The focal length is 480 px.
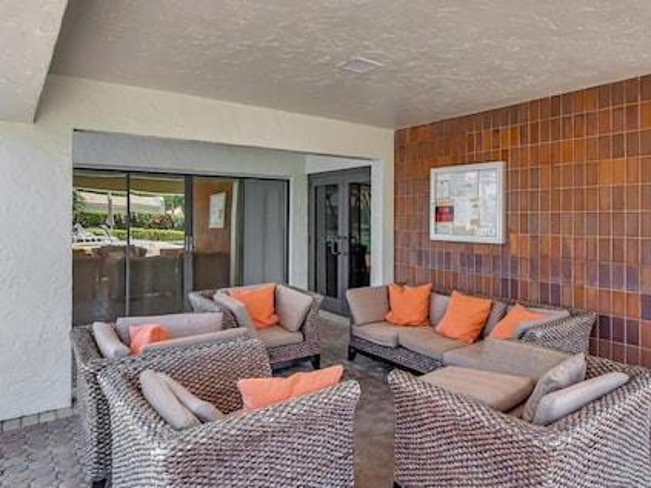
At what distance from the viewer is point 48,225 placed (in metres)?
3.79

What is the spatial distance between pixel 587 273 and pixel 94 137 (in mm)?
5427

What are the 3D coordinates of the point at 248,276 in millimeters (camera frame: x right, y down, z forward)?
(-1098, 475, 7256)

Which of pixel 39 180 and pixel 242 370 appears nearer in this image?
pixel 242 370

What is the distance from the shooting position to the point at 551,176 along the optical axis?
12.9ft

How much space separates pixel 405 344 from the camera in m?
4.09

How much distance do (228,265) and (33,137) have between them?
3.64m

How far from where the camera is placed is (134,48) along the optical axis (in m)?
3.12

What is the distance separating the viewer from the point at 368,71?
11.2 ft

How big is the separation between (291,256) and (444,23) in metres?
5.19

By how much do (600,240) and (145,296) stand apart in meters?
5.40

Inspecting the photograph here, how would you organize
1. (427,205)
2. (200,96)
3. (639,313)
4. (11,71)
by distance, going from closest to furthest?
(11,71), (639,313), (200,96), (427,205)

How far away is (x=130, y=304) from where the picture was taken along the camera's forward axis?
21.1 feet

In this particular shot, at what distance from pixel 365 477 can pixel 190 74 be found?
295 cm

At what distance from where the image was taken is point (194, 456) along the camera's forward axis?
5.67 feet

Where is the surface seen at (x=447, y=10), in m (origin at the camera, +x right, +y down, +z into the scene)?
(0.62, -1.18, 2.35)

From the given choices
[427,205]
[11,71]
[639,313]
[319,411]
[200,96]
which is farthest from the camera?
[427,205]

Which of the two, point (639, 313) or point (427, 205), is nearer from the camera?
point (639, 313)

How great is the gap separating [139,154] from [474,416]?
544cm

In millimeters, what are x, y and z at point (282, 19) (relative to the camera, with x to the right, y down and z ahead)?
(-216, -1183, 2566)

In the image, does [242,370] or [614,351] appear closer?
[242,370]

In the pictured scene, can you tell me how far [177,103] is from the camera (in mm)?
4169

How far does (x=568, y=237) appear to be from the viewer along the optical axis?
3809mm
